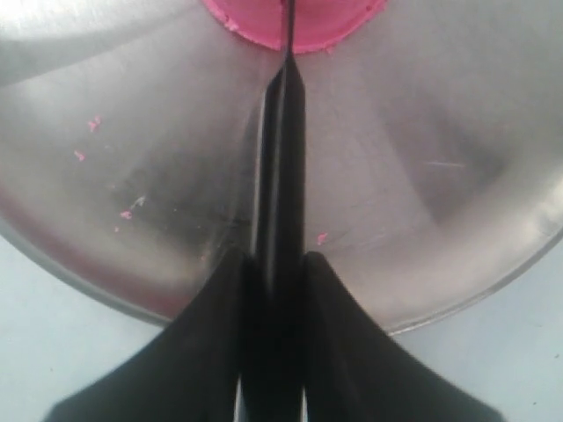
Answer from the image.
**What's the z-distance of point x=127, y=109 from the camera?**
It's roughly 14.3 cm from the lens.

**From the camera, how far is point x=471, y=158?**
Close to 15.6 cm.

**Guess how far point x=55, y=369 is from the lens.**
Looks like 14.1 cm.

**At what distance from the camera does point x=454, y=276 appear?**
15.0 cm or so.

**Depth of point x=354, y=219 from the viewer?**
The depth is 15.1 cm.

**Find the distance between point x=387, y=71 and the camera.**
The camera is 15.5 cm from point x=387, y=71.

**Estimate how far point x=127, y=109 lies from point x=387, y=71 in the physical scene.**
Straight line: 9.0 cm.

**what's the real distance point x=471, y=158 to point x=354, y=219**
Around 4.8 cm.

